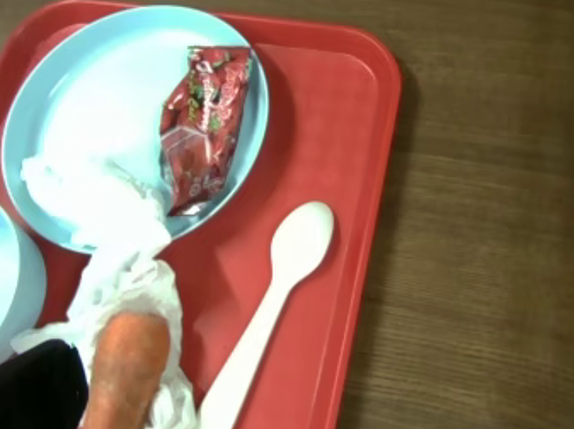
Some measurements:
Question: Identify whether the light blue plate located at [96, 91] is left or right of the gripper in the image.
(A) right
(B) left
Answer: (B)

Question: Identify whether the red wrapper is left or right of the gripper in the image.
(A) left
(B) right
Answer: (A)

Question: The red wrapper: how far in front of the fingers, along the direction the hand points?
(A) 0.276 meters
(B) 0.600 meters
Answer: (A)

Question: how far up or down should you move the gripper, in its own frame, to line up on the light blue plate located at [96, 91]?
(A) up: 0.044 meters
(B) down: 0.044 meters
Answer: (B)

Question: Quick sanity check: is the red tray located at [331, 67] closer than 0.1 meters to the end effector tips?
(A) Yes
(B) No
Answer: (B)

